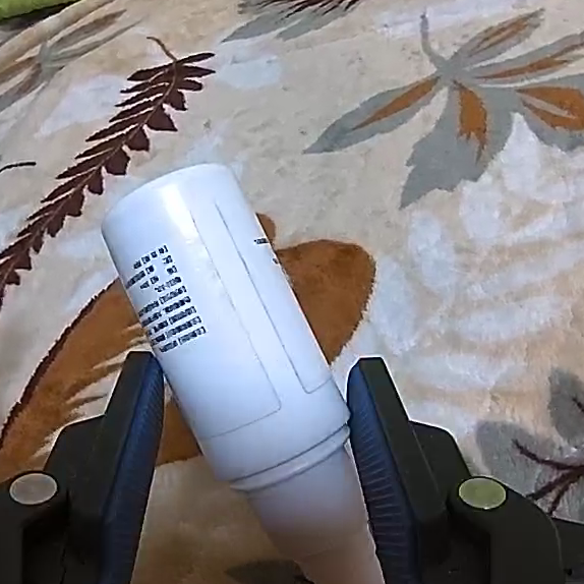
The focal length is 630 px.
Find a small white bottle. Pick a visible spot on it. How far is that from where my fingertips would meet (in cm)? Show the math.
Where the fingertips would meet: pixel (256, 382), depth ≈ 12.9 cm
Small white bottle: pixel (208, 289), depth ≈ 11.0 cm
Ahead = object depth − fingertip depth = 11.0 − 12.9 = -1.9 cm
Right of the fingertips ≈ -0.9 cm
Down from the fingertips ≈ -2.2 cm
Straight-line distance = √(ahead² + right² + down²) = √((-1.9)² + (-0.9)² + (-2.2)²) = 3.0 cm
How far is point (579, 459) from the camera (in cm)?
14.2
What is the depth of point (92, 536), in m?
0.073
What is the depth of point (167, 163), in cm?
33.4
